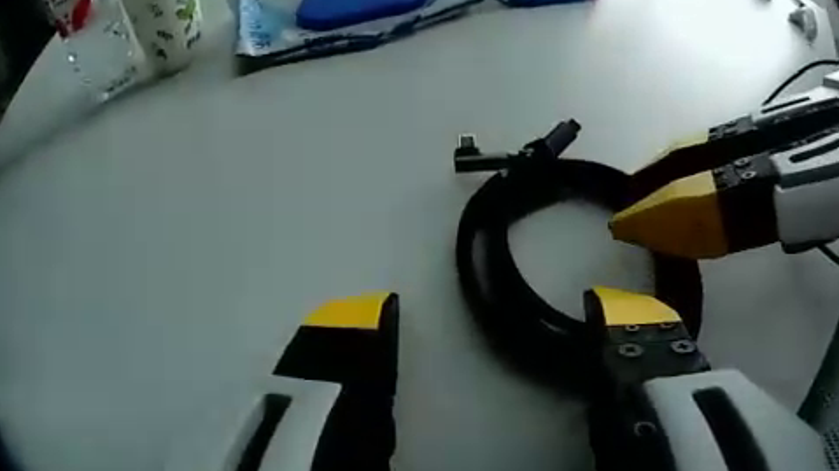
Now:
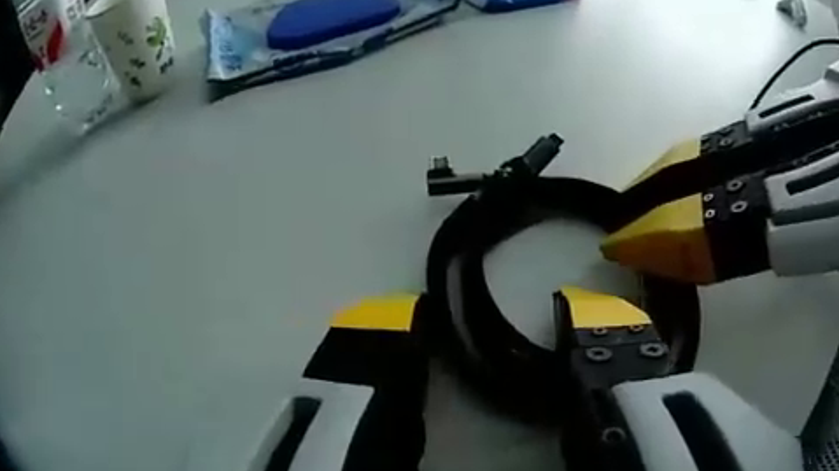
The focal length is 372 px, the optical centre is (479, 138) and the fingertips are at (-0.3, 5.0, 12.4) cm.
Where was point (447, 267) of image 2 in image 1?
[472, 241]
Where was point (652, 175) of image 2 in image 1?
[662, 159]
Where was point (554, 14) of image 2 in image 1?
[573, 12]
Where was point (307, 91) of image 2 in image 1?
[335, 72]
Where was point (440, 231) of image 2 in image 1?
[468, 206]
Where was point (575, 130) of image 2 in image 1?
[590, 118]
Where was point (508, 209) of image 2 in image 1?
[530, 188]
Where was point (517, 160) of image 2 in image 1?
[539, 142]
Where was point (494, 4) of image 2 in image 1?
out of view
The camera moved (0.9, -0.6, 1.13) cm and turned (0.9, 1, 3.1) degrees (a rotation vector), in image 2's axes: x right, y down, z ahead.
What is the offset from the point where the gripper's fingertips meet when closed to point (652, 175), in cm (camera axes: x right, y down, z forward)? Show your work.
Match in image 1: (662, 159)
Lens distortion: too large to triangulate
Depth by eye ≈ 14.1 cm
Right of the camera ≈ 7.1 cm
Down from the camera ≈ 1.5 cm
Offset = (right, down, depth) - fingertips = (7.1, 1.5, 14.1) - (-0.3, 5.0, 12.4) = (7.4, -3.5, 1.7) cm
Is that point where the fingertips would close? no
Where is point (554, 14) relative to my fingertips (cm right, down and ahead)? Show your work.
Match in image 1: (573, 12)
Lens distortion: small
With the camera's turn undone = (573, 12) rotated by (-0.9, -1, -3.1) degrees = (559, 14)
Parallax in x = 559 - 554 = 5 px, too small to triangulate
Depth by eye ≈ 31.7 cm
Right of the camera ≈ 6.7 cm
Down from the camera ≈ -11.2 cm
Offset = (right, down, depth) - fingertips = (6.7, -11.2, 31.7) - (-0.3, 5.0, 12.4) = (7.0, -16.2, 19.3) cm
Is that point where the fingertips would close? no
